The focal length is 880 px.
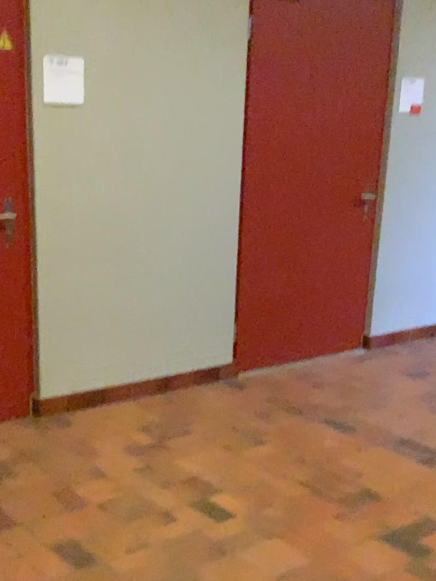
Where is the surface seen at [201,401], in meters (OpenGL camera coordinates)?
(-0.09, -0.58, -4.54)

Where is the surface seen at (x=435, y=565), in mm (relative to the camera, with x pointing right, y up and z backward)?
(771, -973, -3053)

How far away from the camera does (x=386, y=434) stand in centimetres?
417

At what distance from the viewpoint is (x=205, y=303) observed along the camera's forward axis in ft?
16.1

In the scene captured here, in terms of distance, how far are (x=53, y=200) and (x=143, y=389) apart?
1139 mm

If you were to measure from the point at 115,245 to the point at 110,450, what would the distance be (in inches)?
43.2

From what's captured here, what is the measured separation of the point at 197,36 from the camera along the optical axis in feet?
15.0

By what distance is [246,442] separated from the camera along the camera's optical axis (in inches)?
159

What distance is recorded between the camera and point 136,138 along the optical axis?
443 cm

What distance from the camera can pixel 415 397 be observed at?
15.3 ft

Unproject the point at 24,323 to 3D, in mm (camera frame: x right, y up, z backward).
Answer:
(-936, -161, -4234)

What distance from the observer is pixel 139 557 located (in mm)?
2959

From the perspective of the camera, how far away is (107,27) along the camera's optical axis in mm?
4217

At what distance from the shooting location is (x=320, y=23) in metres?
5.06
